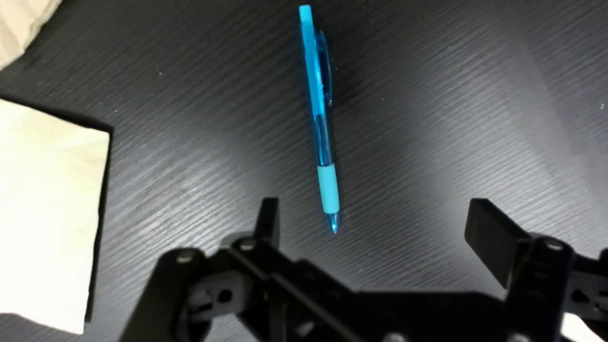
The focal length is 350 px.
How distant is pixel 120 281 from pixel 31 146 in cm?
10.9

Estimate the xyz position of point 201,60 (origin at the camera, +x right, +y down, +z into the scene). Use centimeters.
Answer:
(-6.0, -6.3, 19.7)

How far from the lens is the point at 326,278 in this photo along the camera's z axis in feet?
0.300

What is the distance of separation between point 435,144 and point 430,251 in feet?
0.256

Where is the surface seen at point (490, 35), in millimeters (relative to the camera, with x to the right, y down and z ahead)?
(100, -74, 190)

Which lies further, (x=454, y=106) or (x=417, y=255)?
(x=417, y=255)

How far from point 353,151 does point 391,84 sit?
45 millimetres

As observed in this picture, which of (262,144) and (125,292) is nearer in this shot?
(262,144)

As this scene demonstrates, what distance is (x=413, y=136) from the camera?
211 millimetres

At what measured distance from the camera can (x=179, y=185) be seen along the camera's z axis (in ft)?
0.740

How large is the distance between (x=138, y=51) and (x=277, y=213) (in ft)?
0.424

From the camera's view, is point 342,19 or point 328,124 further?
point 328,124

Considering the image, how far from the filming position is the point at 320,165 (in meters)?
0.213

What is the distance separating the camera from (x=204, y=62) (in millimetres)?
197

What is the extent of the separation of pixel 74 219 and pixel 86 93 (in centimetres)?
8.6

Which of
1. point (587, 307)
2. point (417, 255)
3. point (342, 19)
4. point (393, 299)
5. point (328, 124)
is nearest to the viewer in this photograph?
point (393, 299)

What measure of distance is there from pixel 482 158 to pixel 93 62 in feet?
0.775

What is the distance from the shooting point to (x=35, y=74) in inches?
7.90

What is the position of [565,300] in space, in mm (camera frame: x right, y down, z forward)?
(62, 31, 84)

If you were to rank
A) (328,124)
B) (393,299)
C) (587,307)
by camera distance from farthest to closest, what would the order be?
1. (328,124)
2. (587,307)
3. (393,299)

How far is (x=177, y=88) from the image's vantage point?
0.203 m

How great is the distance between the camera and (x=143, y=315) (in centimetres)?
8.4

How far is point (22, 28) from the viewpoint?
187 mm
